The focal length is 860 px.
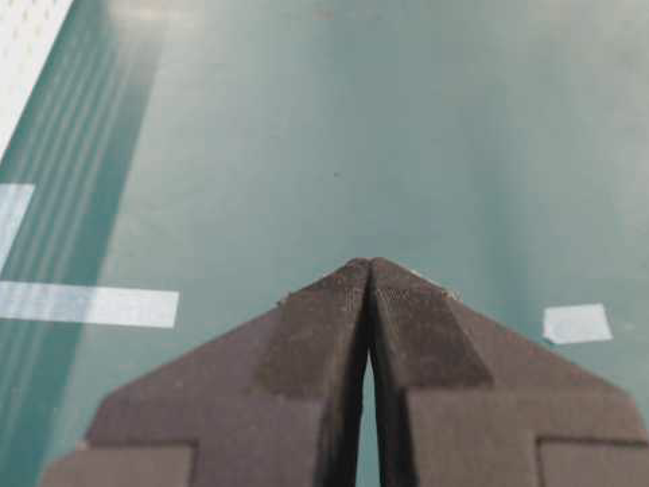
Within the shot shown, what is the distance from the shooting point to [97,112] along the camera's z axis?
1.284ft

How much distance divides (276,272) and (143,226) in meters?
0.06

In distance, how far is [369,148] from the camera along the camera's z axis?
1.270ft

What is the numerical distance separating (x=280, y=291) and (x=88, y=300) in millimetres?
71

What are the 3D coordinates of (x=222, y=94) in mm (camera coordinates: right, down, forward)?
(-48, -70, 407)

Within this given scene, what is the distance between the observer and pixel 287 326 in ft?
0.37

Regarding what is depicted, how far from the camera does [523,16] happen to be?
47.6cm

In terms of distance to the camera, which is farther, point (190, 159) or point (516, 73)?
point (516, 73)

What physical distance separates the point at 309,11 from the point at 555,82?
0.14 metres

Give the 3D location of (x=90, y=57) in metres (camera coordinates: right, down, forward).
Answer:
(-0.114, -0.091, 0.420)

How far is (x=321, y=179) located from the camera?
0.37 meters

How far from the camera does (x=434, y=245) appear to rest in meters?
0.35

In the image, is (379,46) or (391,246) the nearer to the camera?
(391,246)

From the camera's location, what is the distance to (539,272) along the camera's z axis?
0.34 metres

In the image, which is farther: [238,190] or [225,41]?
[225,41]

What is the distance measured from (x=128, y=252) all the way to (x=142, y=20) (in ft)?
0.54

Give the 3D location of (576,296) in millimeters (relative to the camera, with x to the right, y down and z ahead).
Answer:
(99, 21, 333)

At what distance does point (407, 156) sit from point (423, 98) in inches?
1.78

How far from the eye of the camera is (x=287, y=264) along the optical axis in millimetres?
335

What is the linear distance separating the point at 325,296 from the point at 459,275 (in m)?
0.22

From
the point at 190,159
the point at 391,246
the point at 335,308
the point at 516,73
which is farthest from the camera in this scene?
the point at 516,73

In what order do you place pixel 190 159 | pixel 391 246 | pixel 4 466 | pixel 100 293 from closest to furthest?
1. pixel 4 466
2. pixel 100 293
3. pixel 391 246
4. pixel 190 159

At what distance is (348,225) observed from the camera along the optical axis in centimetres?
35.2
